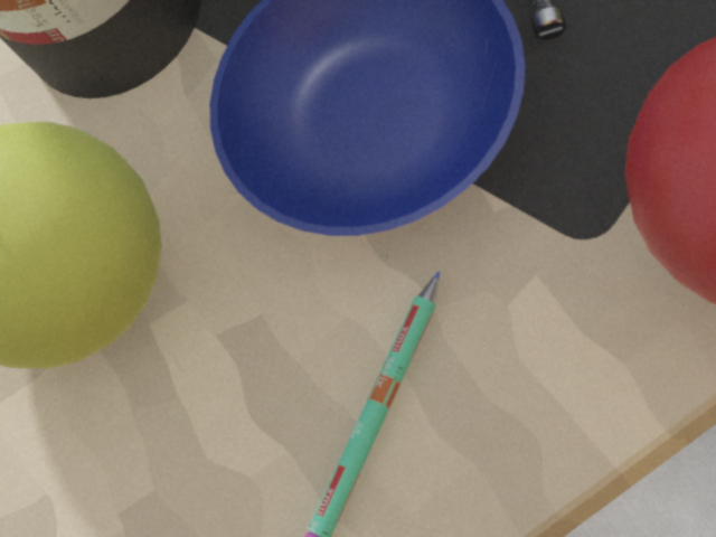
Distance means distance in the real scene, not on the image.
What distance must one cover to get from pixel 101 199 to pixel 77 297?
31 mm

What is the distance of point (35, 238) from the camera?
1.177 feet

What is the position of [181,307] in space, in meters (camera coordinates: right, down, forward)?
(-0.061, 0.013, 0.418)

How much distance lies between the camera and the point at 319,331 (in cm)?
40.0

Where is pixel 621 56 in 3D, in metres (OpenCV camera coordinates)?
(0.089, -0.072, 0.407)

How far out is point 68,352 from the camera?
0.381 m

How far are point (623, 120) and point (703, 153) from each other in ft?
0.295

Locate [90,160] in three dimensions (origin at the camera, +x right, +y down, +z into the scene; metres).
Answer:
(-0.084, -0.034, 0.376)

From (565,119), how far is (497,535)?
140 mm

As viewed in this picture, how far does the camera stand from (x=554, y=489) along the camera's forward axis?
36.1 cm

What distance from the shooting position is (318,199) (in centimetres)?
40.8

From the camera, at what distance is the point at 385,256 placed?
40.4 centimetres

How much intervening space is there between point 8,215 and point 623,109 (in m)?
0.201

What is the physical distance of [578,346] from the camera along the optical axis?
0.375 metres

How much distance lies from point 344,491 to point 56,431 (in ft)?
0.357

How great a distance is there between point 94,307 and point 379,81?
0.426 feet

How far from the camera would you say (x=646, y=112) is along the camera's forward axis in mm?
334

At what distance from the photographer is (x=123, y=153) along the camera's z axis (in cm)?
44.8
